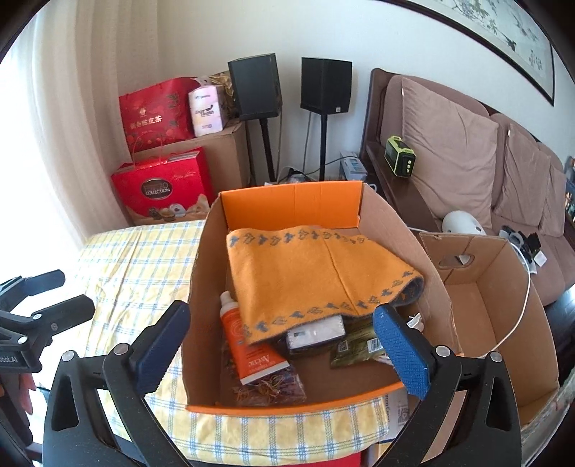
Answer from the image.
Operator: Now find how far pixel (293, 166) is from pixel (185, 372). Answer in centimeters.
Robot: approx 99 centimeters
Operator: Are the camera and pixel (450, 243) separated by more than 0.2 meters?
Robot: yes
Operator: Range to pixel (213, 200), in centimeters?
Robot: Roughly 71 centimeters from the viewpoint.
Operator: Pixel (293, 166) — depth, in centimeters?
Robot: Around 102 centimeters.
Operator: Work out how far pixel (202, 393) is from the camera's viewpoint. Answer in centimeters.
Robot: Depth: 16 centimeters.
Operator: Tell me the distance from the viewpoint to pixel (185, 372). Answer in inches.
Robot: I'd say 6 inches.
